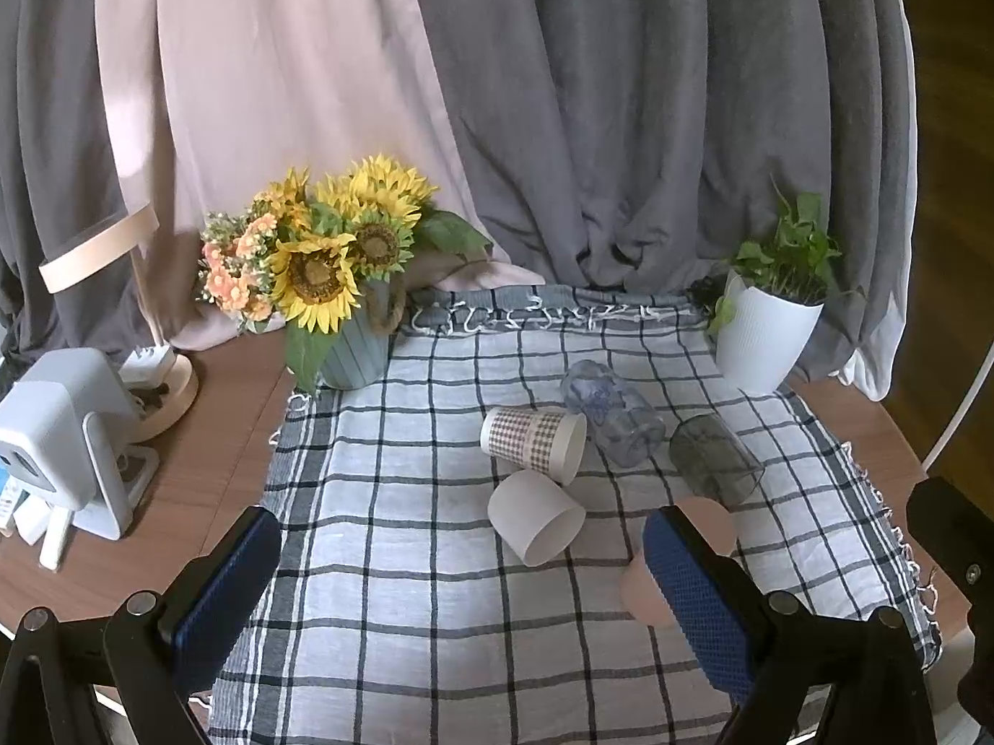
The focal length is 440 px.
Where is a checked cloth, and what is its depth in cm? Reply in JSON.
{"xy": [403, 658], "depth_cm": 30.7}
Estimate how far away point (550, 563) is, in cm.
36.9
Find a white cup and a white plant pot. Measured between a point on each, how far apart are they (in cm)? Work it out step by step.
White cup: at (532, 514), depth ≈ 34.3 cm
White plant pot: at (764, 338), depth ≈ 45.9 cm
Offset across the image ≈ 36.0 cm
Depth offset = 45.9 - 34.3 = 11.6 cm
Total distance = √(offset across the image² + depth offset²) = √(36.0² + 11.6²) = 37.8 cm
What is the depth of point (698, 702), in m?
0.248
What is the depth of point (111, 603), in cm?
32.0
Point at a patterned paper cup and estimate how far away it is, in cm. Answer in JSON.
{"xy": [540, 439], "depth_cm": 41.0}
